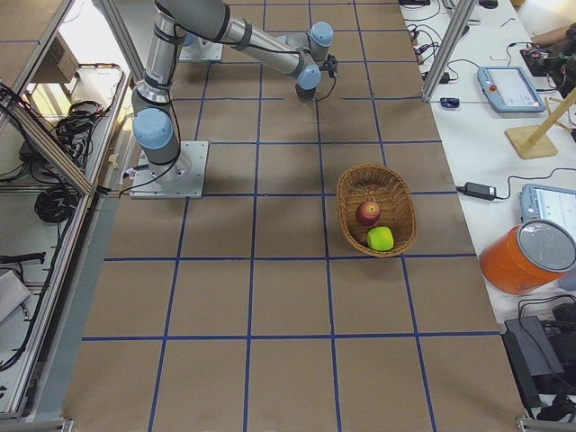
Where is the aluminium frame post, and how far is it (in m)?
(461, 19), 1.102 m
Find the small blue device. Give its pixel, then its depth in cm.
(445, 102), 149.4 cm
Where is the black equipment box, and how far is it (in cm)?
(542, 355), 90.1 cm
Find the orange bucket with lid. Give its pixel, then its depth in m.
(530, 255), 0.921 m
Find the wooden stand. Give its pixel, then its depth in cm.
(530, 141), 137.1 cm
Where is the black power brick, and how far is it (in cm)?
(470, 188), 126.1 cm
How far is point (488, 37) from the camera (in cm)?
176.7
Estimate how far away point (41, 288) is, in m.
1.690
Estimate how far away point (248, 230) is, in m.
1.114
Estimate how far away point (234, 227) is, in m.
1.121
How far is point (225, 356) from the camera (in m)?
0.922
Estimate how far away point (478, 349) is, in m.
0.927
